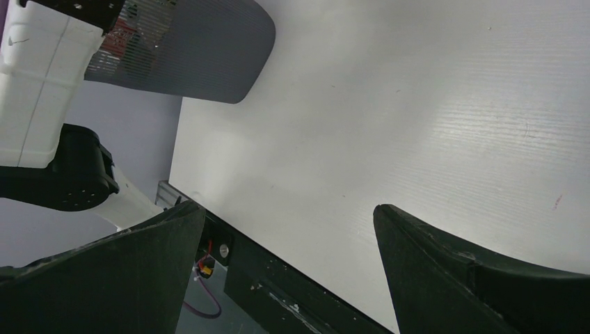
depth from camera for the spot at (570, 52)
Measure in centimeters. ~27.9 centimeters
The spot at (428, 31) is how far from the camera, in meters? ~0.371 meters
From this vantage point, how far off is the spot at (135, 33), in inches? ~16.4 inches
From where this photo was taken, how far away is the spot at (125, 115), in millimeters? ~774 millimeters
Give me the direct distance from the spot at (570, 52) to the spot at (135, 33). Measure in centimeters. ~50.7 centimeters
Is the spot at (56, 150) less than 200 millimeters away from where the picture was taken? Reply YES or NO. NO
